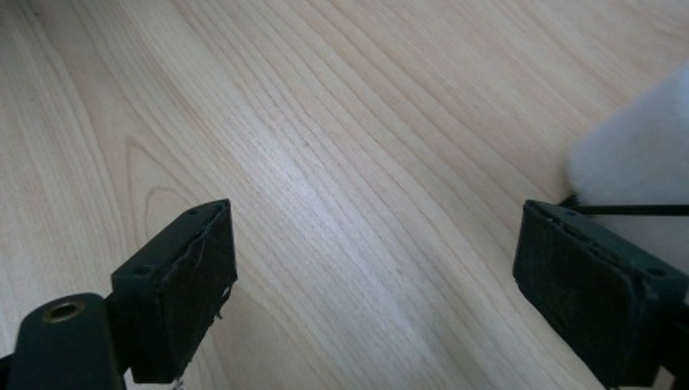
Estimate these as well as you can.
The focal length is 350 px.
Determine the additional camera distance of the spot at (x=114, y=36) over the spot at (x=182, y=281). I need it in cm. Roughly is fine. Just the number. 12
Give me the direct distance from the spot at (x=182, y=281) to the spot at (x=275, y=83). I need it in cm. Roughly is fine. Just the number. 13
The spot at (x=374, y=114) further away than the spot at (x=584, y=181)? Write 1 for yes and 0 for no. 1
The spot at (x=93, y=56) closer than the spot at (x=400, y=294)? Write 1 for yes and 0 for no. 0
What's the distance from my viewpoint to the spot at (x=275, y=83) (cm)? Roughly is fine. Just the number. 18
